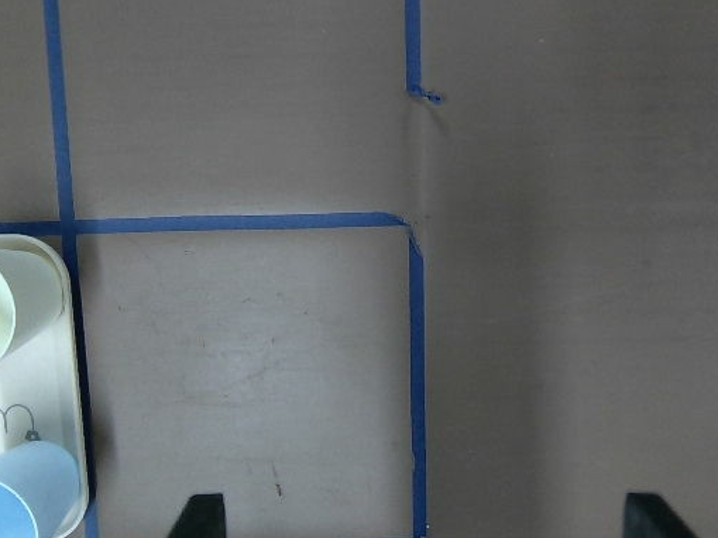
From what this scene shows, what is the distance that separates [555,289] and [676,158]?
0.120m

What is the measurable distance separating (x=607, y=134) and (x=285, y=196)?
222 mm

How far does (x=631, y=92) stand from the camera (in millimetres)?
435

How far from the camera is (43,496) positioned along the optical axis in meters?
0.417

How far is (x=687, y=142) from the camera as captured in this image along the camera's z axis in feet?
1.434

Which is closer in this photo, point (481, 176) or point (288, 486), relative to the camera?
point (481, 176)

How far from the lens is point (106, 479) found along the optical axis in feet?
1.579

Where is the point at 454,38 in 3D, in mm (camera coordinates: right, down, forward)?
(64, -154, 434)

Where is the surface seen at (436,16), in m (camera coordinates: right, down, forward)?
(0.051, -0.168, 0.433)

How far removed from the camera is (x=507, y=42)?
1.422 feet

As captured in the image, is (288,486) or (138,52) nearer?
(138,52)

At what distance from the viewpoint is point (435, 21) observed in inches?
17.07

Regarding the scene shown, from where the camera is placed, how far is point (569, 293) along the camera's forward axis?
0.452m

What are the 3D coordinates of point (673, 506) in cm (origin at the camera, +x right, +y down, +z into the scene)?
(22.9, 17.3, 46.8)

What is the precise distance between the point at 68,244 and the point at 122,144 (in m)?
0.080

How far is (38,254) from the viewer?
1.494 ft

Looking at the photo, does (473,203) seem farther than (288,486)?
No

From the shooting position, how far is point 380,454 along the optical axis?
1.543ft

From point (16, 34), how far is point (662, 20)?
0.430m

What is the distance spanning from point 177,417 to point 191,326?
6.8cm

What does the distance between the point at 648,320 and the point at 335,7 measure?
303 mm
